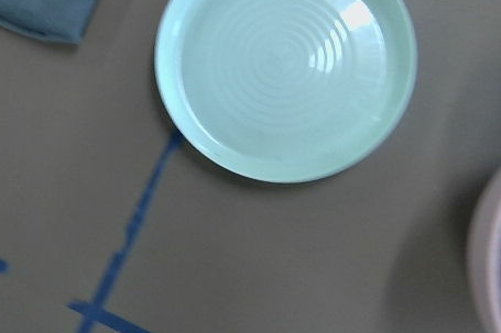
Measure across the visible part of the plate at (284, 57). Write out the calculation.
Actual size: about 19.2 cm
Edge pixels: (155, 57), (415, 57)
Size in pixels = 415 - 155 = 260 px
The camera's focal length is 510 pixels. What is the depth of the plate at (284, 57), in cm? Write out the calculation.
Depth = focal length * actual size / size in pixels = 510 * 19.2 / 260 = 37.7 cm
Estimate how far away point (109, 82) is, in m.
0.392
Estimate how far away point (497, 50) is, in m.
0.383
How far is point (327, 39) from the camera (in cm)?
38.4
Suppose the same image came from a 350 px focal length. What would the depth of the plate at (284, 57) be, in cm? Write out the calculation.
Depth = focal length * actual size / size in pixels = 350 * 19.2 / 260 = 25.8 cm
